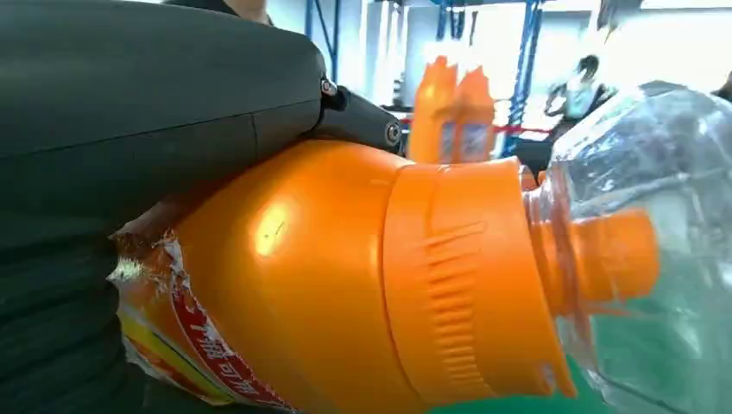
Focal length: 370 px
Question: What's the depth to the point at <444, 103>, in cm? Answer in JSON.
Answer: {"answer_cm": 54.3}

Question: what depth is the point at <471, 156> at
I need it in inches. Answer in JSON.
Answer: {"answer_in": 23.8}

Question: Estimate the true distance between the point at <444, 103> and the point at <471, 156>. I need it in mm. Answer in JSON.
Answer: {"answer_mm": 109}

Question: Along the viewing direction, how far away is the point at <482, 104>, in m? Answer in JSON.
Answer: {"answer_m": 0.582}

